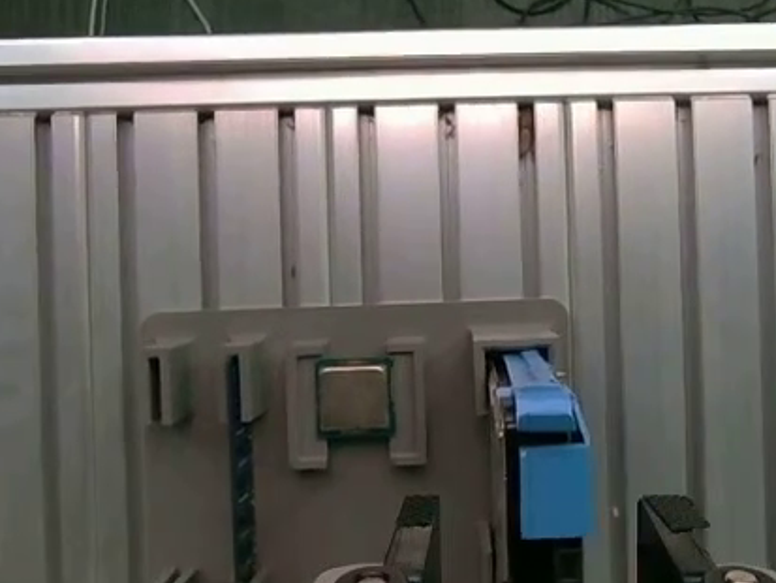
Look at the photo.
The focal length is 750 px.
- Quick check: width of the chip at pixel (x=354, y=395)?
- about 1.4 inches
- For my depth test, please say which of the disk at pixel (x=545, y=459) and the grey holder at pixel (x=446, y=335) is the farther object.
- the grey holder
